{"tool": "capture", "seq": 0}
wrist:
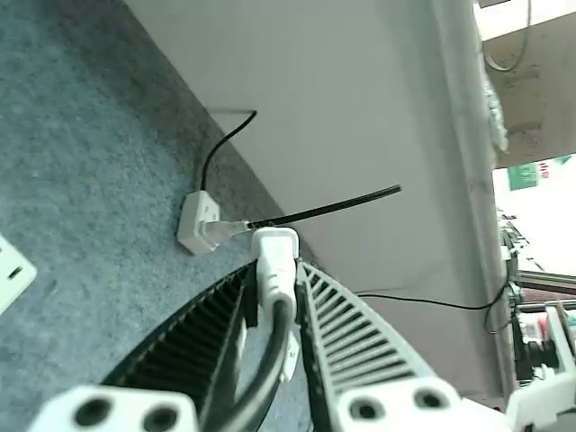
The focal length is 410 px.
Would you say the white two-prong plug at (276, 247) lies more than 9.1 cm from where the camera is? yep
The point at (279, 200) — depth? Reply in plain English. The point at (279, 200) sits about 54.0 cm away.
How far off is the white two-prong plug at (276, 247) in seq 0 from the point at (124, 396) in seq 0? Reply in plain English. Best guess: 6.6 cm.
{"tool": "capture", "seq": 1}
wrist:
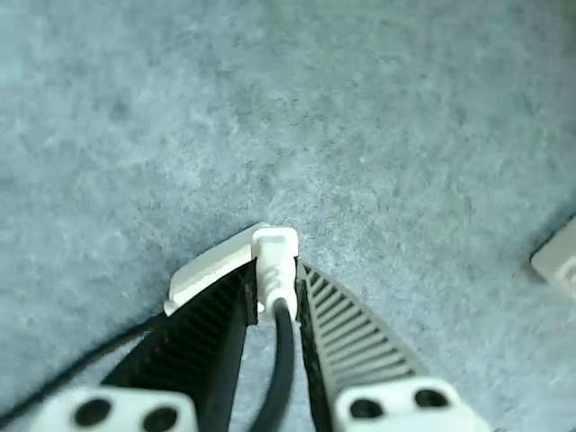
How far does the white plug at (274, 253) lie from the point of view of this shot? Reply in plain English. It's 12.7 cm away.
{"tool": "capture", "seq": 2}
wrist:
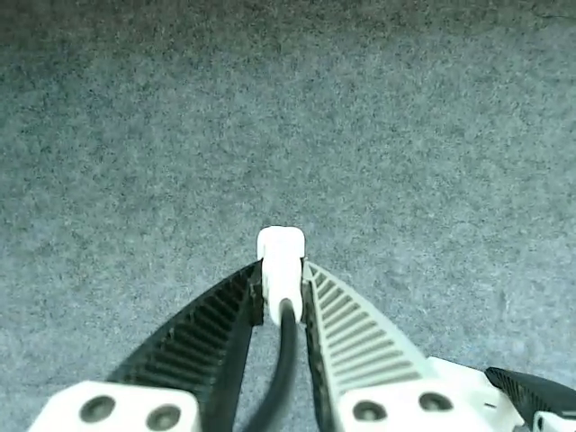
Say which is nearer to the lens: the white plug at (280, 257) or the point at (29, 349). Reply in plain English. Should be the white plug at (280, 257).
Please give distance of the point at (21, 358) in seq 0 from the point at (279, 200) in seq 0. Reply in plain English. I get 37.6 cm.
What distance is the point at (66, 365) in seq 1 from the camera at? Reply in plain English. Approximately 18.2 cm.
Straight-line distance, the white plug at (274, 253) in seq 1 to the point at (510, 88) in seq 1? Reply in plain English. Looks like 14.2 cm.
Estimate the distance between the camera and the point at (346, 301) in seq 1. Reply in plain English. It's roughly 10.7 cm from the lens.
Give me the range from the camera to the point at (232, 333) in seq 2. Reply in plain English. That's 9.9 cm.
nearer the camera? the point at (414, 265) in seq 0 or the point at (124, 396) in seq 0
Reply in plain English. The point at (124, 396) in seq 0 sits closer.
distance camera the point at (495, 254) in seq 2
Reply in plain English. Its depth is about 22.8 cm.
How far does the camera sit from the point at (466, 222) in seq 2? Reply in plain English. The point at (466, 222) in seq 2 sits about 22.9 cm away.
